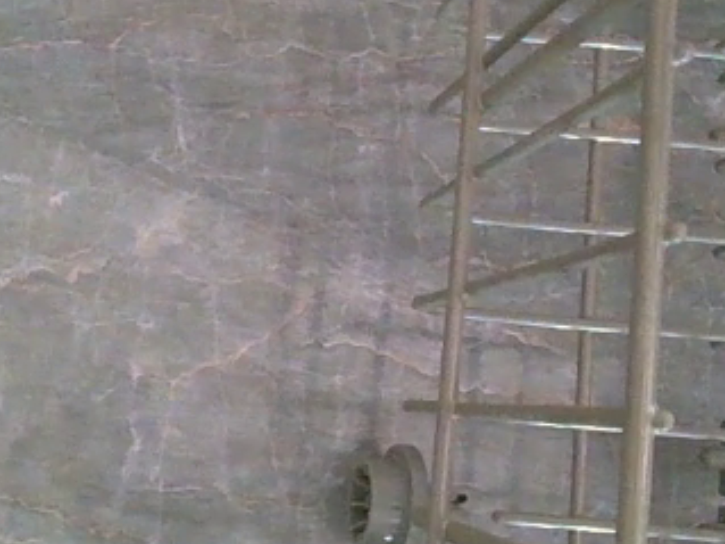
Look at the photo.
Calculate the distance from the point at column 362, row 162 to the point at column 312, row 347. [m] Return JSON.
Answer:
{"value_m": 0.064}
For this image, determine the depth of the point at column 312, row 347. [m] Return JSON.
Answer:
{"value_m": 0.290}
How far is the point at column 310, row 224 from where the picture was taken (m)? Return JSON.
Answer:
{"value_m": 0.295}
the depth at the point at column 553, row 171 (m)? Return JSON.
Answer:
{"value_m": 0.322}
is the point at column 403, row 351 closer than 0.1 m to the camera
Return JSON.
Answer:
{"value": false}
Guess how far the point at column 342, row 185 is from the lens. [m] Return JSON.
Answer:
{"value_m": 0.300}
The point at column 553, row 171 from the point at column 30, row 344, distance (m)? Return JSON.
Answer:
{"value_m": 0.186}
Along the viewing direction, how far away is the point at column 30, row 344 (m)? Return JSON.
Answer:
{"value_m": 0.266}
